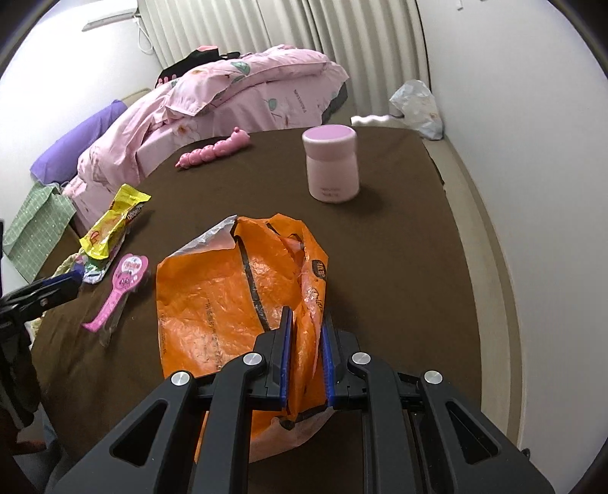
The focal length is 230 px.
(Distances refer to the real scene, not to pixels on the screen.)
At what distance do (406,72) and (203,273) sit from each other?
2.214m

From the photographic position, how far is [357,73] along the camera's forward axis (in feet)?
5.091

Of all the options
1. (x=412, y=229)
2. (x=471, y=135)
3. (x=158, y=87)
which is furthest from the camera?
(x=471, y=135)

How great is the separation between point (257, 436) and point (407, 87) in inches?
75.91

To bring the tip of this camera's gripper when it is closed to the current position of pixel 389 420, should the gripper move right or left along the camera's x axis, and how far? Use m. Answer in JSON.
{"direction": "right", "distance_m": 0.022}

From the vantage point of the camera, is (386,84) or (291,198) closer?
(291,198)

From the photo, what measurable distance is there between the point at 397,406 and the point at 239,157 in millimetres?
386

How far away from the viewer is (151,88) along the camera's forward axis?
5.816 ft

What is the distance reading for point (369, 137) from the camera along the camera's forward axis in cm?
33.0

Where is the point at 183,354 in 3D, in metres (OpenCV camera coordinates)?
(-0.076, 0.062, 0.124)

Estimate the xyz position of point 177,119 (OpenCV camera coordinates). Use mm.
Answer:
(-337, -364, 483)

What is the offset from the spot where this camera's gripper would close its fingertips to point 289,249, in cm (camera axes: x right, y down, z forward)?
(-0.9, -4.0, 0.2)

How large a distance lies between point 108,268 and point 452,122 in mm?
1681

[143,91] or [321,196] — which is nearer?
[321,196]

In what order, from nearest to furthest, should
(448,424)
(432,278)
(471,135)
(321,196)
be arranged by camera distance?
(448,424) → (432,278) → (321,196) → (471,135)

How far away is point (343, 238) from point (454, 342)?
12.0 cm

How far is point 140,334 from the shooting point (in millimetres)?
157

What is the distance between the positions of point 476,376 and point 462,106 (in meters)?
1.355

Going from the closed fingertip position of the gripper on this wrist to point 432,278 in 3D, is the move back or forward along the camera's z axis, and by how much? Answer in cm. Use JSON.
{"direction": "forward", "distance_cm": 2.3}

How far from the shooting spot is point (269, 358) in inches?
3.16

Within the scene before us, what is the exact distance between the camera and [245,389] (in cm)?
6.3

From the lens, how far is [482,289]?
579mm

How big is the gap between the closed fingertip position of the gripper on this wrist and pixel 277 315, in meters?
0.018

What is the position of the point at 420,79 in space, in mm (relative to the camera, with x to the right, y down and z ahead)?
(995, -1503, 1391)

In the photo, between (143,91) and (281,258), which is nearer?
(281,258)

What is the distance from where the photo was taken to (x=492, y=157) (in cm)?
63.6

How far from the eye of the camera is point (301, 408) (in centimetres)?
8.5
